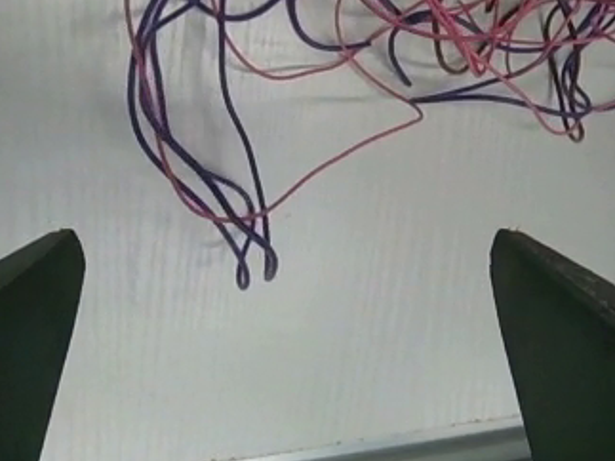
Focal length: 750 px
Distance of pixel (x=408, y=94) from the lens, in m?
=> Depth: 0.262 m.
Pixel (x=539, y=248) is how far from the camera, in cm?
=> Depth: 12.9 cm.
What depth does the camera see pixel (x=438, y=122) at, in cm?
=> 27.0 cm, roughly.
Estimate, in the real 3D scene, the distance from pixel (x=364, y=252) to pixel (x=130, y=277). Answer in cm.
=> They're about 8.5 cm apart.
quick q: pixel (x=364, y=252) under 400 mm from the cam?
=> yes
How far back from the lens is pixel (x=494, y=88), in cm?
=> It's 27.6 cm away.
